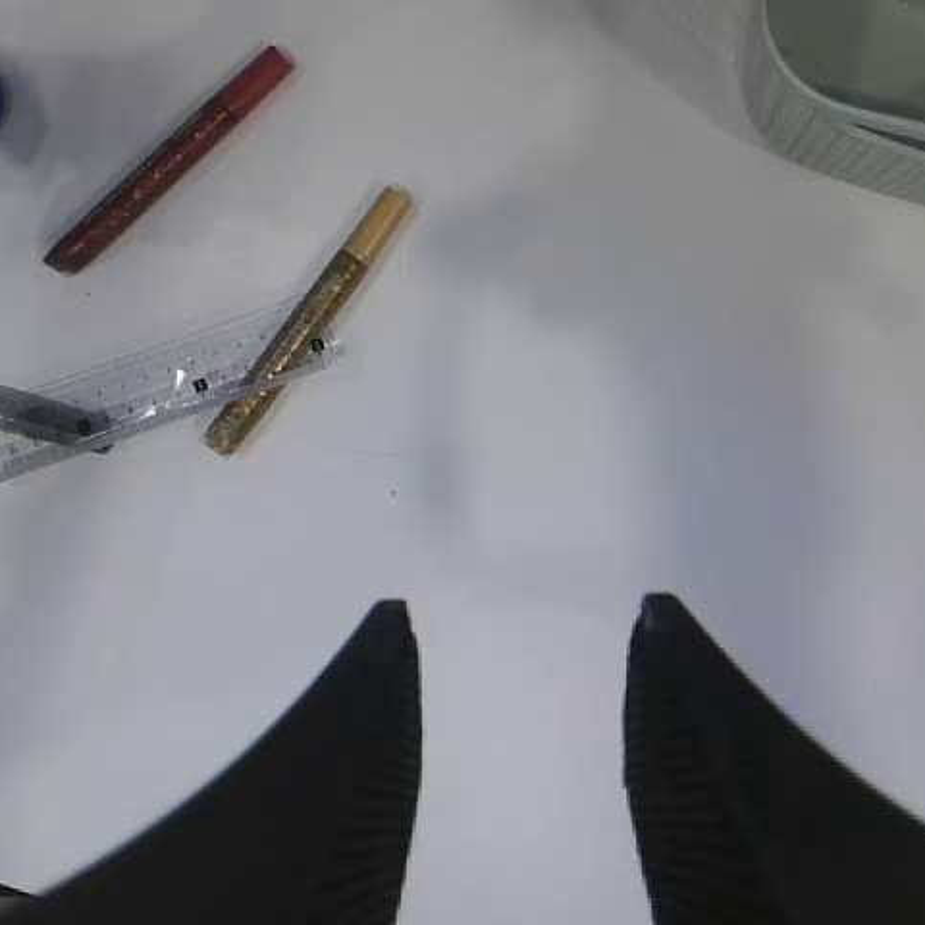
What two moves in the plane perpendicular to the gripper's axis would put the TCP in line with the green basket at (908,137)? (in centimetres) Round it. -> 13 centimetres right, then 3 centimetres up.
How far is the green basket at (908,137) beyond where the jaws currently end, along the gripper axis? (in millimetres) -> Roughly 215 millimetres.
